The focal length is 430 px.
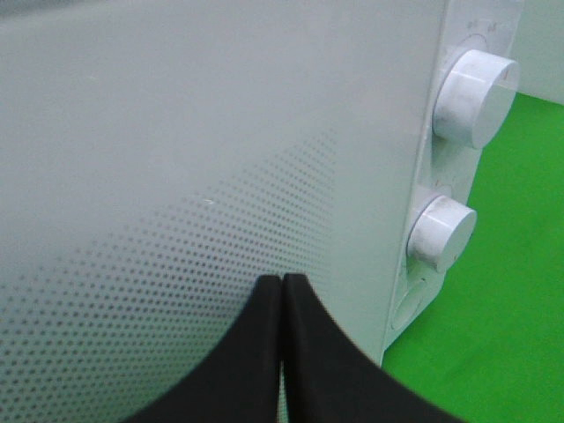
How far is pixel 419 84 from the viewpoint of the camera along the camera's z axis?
0.178 meters

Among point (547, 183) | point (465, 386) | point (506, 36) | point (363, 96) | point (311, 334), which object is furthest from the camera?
point (547, 183)

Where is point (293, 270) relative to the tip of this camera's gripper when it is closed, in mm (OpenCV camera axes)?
(4, -5, 27)

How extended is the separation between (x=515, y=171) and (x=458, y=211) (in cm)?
28.6

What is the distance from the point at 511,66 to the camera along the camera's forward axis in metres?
0.191

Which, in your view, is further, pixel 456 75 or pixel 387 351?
pixel 387 351

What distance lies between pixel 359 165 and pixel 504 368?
22.5 cm

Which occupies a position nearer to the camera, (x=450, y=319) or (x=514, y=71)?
(x=514, y=71)

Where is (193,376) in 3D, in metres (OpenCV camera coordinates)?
(-0.014, 0.030, 0.072)

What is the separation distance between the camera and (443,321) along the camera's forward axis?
0.328 meters

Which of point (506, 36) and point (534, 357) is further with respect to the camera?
point (534, 357)

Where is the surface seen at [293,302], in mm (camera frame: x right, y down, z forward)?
(3, 25, 98)

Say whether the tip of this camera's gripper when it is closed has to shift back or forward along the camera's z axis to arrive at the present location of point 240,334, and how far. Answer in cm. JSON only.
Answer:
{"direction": "back", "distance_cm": 3.5}

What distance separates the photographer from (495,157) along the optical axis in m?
0.493

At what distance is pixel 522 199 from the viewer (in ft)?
1.425

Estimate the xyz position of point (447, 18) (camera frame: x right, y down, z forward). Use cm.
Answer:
(6.7, -7.0, 17.6)

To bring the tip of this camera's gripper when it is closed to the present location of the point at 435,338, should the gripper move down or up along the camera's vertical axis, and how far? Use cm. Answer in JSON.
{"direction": "down", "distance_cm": 7.4}

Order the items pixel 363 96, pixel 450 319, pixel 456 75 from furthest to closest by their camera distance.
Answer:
pixel 450 319
pixel 456 75
pixel 363 96

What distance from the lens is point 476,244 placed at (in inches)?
15.23

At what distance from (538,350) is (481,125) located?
0.206m

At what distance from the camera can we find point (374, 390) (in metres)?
0.066

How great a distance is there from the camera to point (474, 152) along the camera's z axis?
0.861 ft

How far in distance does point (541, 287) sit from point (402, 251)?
0.193 m

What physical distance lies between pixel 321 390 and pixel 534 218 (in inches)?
16.44

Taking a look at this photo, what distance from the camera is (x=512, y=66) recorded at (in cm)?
19.2

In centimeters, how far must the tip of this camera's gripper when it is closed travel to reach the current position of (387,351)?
21.8

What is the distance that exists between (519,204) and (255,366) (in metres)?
0.427
